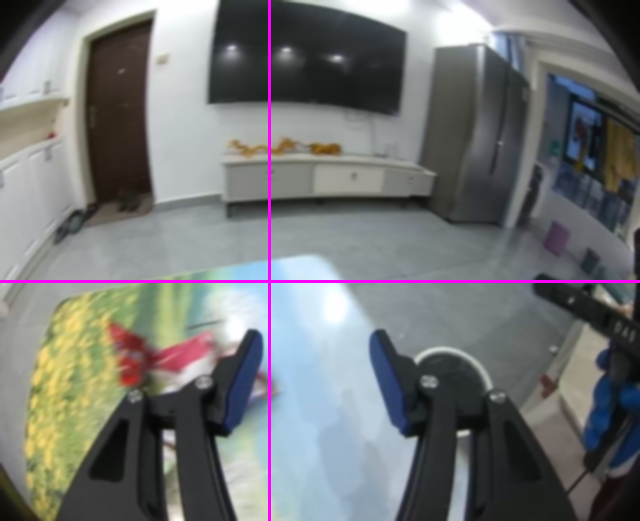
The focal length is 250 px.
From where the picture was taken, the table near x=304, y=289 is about 39.9 centimeters away.
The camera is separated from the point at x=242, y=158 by 150.6 centimeters.
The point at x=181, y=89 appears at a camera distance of 119.7 centimeters.
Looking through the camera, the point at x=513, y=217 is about 219.4 centimeters away.
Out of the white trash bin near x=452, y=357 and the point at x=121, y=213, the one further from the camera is the point at x=121, y=213.
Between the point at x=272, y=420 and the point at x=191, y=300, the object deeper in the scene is the point at x=191, y=300.
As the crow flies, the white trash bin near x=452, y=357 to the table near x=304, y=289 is 44.9 centimeters.
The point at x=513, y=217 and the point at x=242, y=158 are 295.4 centimeters apart.
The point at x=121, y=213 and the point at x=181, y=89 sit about 119.6 centimeters from each other.
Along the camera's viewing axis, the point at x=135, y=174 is 184.6 centimeters out.
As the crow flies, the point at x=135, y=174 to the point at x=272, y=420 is 265.8 centimeters.
